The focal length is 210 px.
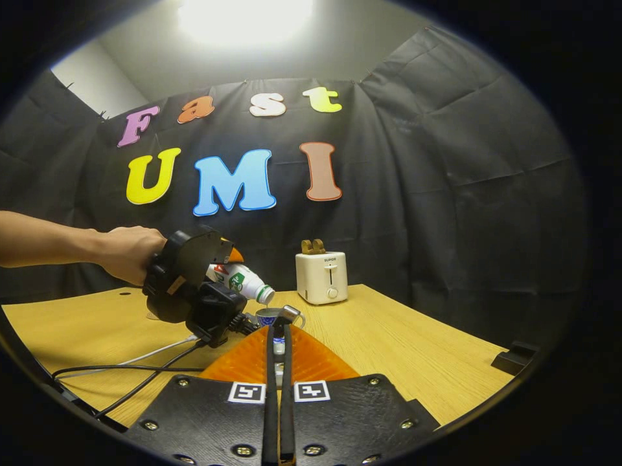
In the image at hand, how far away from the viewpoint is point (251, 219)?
80.0 cm

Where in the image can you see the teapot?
(271, 316)

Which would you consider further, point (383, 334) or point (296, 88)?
point (296, 88)

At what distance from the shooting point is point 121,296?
56.3 cm

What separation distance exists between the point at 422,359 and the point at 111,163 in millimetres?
1544

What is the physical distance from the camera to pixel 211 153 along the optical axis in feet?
2.681

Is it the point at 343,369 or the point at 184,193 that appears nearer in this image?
the point at 343,369

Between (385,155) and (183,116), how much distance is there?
1122mm

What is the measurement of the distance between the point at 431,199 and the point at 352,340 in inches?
23.81

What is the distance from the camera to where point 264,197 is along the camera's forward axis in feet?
2.665

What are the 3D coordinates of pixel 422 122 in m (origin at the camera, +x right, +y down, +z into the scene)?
(0.499, -0.523, 0.660)

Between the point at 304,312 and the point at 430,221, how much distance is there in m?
0.543

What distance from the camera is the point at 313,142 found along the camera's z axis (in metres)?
0.877

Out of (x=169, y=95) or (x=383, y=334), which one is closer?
(x=383, y=334)

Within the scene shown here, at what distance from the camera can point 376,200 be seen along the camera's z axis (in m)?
0.825

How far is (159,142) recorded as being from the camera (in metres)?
0.789

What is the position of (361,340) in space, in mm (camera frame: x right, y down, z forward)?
(97, 206, 305)

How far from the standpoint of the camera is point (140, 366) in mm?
157

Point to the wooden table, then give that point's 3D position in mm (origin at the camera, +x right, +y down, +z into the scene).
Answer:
[407, 356], at (148, 191, 218)
